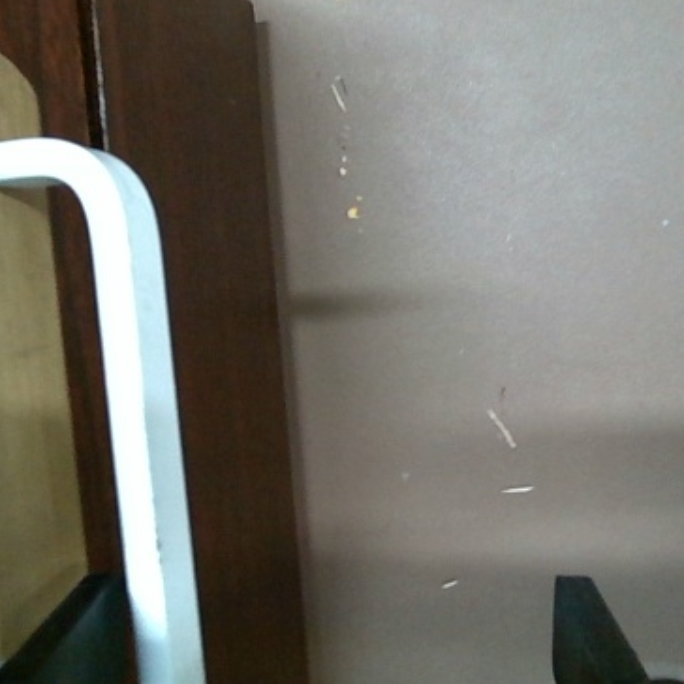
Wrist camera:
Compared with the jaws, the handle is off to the left.
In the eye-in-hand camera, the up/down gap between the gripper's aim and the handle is 3.3 in up.
